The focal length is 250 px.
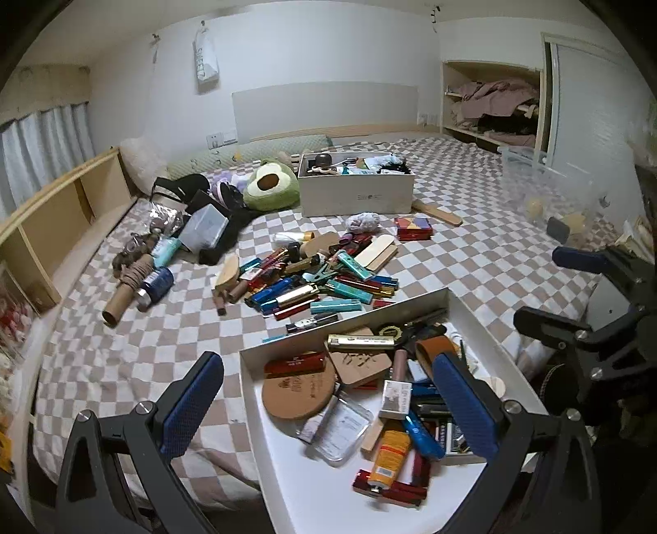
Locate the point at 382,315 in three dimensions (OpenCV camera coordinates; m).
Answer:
(0.076, 0.045, 0.331)

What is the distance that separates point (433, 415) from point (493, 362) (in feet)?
0.40

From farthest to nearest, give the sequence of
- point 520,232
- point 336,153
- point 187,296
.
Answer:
1. point 336,153
2. point 520,232
3. point 187,296

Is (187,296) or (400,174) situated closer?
(187,296)

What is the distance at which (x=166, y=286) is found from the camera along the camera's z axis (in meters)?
0.45

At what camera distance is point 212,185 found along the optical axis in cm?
74.5

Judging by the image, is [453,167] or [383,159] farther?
[453,167]

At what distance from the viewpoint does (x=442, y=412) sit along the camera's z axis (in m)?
0.23

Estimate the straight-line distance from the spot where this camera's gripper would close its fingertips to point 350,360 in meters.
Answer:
0.17

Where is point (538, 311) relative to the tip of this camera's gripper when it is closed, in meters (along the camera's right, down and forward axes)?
(0.123, -0.018, -0.023)

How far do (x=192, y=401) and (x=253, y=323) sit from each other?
0.32 m

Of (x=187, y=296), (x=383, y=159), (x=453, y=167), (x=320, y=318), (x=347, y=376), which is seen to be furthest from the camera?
(x=453, y=167)

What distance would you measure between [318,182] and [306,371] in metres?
0.47

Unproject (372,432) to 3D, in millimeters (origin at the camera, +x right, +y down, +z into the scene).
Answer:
(49, 160, 231)

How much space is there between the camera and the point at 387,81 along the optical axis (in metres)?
1.17

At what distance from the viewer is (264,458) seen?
0.21m

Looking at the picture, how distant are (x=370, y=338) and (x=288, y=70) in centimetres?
141.8

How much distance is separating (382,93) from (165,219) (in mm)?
1415

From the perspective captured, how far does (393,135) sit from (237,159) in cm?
92.7

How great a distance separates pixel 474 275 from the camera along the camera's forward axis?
43.1 cm

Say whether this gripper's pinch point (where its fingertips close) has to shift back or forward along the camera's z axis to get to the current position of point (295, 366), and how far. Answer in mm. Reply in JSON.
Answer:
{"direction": "forward", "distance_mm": 156}

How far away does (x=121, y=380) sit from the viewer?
10.78 inches

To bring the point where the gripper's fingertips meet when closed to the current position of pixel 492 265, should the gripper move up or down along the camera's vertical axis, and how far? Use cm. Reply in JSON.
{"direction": "up", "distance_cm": 6.9}

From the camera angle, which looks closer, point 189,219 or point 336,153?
point 189,219

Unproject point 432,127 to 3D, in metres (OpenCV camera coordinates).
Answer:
(0.751, -1.090, 1.436)

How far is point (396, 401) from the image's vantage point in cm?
23.6

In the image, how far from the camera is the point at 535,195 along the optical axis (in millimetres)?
527
